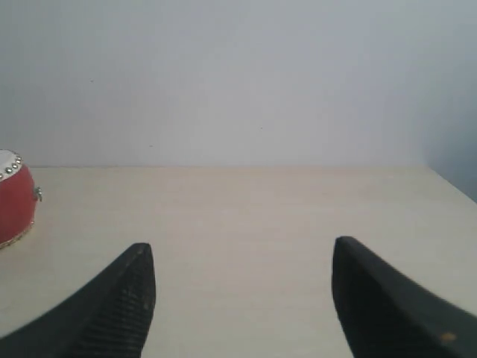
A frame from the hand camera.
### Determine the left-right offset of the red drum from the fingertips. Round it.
0.26 metres to the left.

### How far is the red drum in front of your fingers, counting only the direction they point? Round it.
About 0.32 metres.

